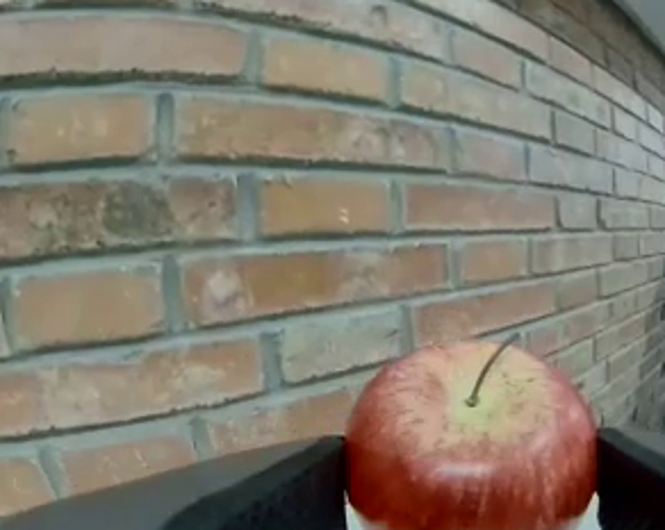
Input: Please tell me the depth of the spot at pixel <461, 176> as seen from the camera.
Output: About 317 millimetres.
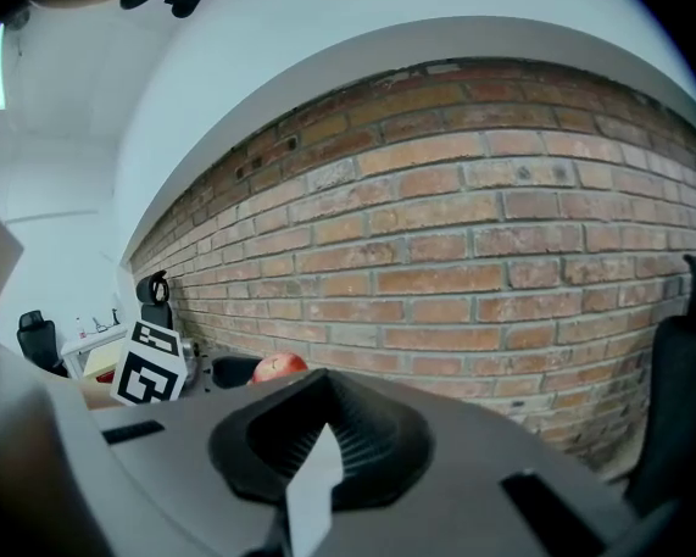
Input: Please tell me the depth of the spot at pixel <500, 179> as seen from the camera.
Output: About 238 millimetres.
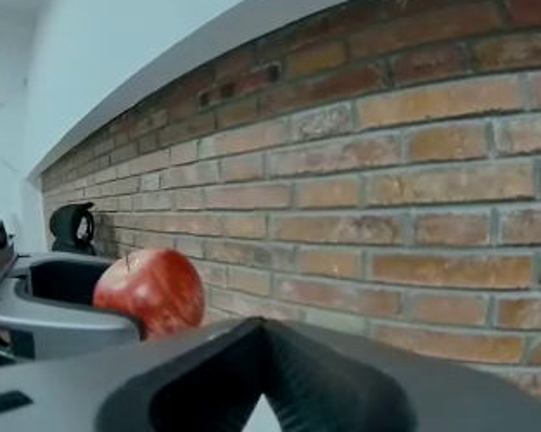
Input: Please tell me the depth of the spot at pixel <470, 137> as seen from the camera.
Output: About 274 millimetres.
